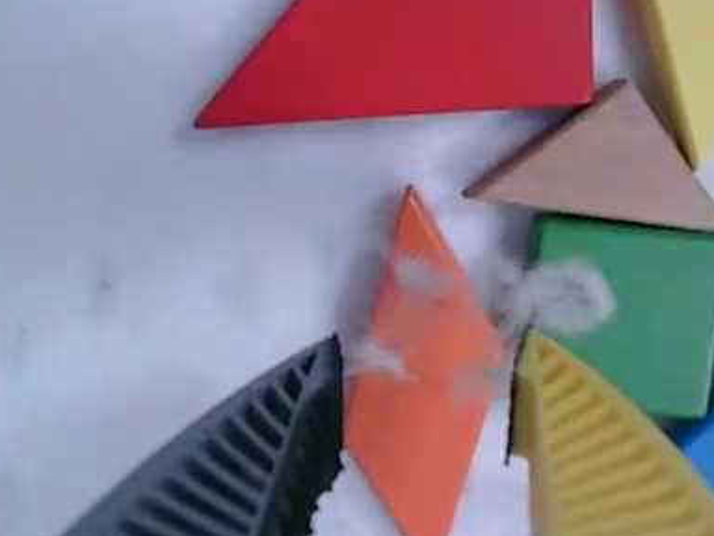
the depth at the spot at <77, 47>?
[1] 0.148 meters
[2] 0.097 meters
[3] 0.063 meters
1

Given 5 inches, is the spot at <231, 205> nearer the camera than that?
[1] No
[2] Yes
1

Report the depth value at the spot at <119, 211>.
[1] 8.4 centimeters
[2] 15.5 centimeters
2

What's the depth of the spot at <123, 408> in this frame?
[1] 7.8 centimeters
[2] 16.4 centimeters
2

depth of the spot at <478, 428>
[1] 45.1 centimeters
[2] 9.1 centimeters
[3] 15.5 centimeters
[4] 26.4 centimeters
3

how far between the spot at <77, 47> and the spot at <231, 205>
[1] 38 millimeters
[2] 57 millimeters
1

